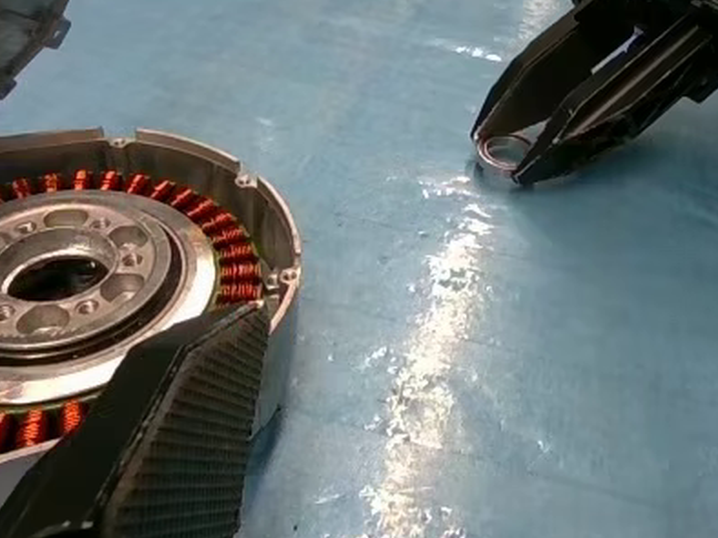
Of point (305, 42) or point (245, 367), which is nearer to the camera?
point (245, 367)

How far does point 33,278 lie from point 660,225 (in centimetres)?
17.5

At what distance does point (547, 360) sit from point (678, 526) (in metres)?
0.048

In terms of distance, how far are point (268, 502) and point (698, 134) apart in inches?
8.43

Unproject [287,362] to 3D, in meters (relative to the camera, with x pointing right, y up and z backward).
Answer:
(-0.014, -0.019, -0.150)

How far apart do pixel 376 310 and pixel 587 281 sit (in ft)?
0.202

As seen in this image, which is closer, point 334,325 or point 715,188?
point 334,325

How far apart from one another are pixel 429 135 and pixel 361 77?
0.148ft

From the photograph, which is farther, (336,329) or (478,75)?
(478,75)

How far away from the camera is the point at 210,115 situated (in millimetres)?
245

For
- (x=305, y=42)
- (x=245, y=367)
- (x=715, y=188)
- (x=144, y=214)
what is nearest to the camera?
(x=245, y=367)

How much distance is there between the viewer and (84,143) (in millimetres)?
176

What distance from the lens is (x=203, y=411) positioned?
8.3 cm

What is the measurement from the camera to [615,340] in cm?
18.2

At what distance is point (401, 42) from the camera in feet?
0.981

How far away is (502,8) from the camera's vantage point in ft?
1.107

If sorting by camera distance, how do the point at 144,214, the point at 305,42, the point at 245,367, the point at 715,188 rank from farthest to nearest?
the point at 305,42 > the point at 715,188 > the point at 144,214 > the point at 245,367

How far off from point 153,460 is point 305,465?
0.278 feet

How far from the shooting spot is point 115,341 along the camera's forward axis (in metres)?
0.139

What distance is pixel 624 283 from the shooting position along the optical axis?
0.198 m

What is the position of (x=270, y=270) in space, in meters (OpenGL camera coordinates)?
(-0.019, 0.000, -0.163)

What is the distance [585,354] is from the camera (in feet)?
0.584

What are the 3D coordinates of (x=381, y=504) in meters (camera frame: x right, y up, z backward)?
(0.005, -0.047, -0.147)
